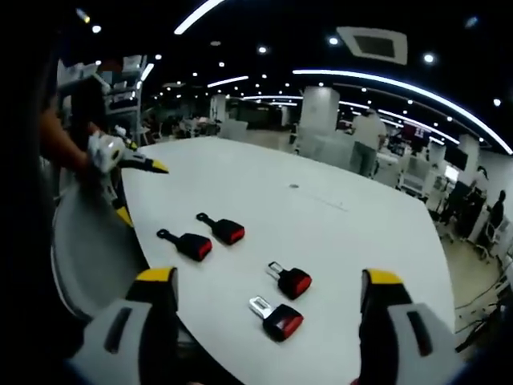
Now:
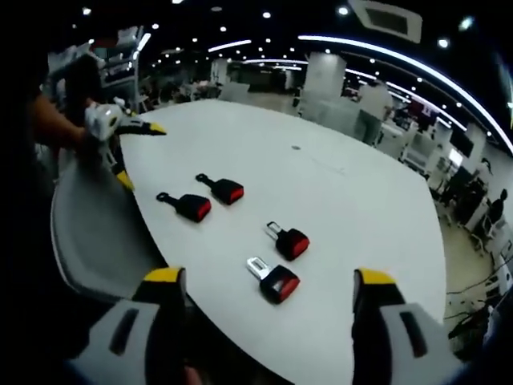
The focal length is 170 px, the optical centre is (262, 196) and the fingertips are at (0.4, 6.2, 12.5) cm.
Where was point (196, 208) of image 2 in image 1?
[197, 247]
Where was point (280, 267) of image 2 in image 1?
[283, 306]
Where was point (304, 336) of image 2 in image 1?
[310, 370]
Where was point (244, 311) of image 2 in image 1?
[247, 349]
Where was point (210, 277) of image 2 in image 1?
[212, 316]
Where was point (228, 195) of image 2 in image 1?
[229, 235]
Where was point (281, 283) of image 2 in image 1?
[285, 322]
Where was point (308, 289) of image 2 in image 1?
[312, 326]
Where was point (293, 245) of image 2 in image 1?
[296, 283]
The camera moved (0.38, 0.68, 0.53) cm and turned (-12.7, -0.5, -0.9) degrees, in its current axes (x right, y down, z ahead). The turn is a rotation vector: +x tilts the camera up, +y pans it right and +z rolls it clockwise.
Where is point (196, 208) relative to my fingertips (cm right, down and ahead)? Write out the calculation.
Same point in image 1: (197, 247)
Lens distortion: small
With the camera's turn undone = (197, 247) rotated by (12.7, 0.5, 0.9) degrees = (201, 207)
Parallax in x = 201 − 196 = 5 px, too small to triangulate
Depth ≈ 32.0 cm
Right of the camera ≈ -13.0 cm
Down from the camera ≈ 2.3 cm
From the fingertips = (right, down, depth) − fingertips = (-13.0, 2.3, 32.0) − (0.4, 6.2, 12.5) = (-13.4, -3.9, 19.5) cm
Between the fingers? no
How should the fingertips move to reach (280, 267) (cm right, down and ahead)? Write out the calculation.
Same point in image 1: (283, 306)
Lens distortion: too large to triangulate
Depth ≈ 25.0 cm
Right of the camera ≈ 2.9 cm
Down from the camera ≈ 11.2 cm
From the fingertips = (right, down, depth) − fingertips = (2.9, 11.2, 25.0) − (0.4, 6.2, 12.5) = (2.5, 5.0, 12.5) cm
Between the fingers? no
